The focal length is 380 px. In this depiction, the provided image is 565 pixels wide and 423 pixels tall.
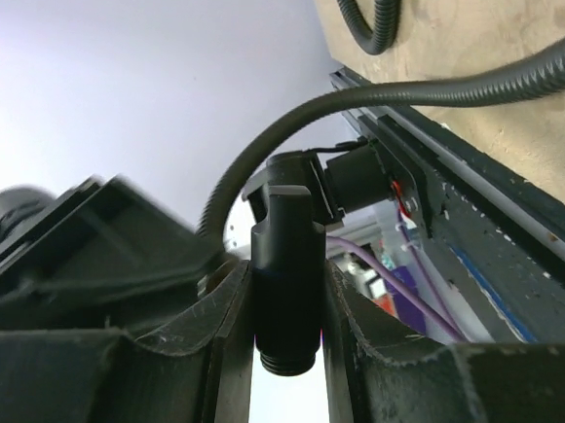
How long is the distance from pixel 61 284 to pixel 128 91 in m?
0.544

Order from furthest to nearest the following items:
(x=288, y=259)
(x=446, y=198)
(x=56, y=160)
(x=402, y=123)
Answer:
1. (x=56, y=160)
2. (x=402, y=123)
3. (x=446, y=198)
4. (x=288, y=259)

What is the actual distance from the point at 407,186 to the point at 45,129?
0.613m

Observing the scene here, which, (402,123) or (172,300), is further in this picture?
(402,123)

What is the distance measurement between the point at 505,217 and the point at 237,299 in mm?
168

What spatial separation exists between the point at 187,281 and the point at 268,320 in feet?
0.166

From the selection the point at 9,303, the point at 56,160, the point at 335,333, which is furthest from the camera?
the point at 56,160

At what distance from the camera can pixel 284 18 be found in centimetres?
59.5

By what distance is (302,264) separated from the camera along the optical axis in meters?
0.123

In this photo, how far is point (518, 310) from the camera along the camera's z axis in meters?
0.211

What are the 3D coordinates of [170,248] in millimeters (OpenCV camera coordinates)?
(-49, 16, 168)

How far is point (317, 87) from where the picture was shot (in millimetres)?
648

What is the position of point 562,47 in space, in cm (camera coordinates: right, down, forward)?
(7.8, -4.6, 10.5)

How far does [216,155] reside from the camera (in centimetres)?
69.4

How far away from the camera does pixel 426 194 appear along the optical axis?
32.0cm

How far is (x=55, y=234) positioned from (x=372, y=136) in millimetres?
332

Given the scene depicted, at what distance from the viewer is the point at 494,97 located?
0.479 ft

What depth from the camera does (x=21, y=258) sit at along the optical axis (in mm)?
177

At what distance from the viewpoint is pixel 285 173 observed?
0.383 m

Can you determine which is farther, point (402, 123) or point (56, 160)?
point (56, 160)

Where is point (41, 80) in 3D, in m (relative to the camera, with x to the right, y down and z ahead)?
(-0.383, -0.209, 0.620)

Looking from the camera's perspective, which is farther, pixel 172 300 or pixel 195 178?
pixel 195 178

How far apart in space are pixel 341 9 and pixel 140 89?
41.2 centimetres
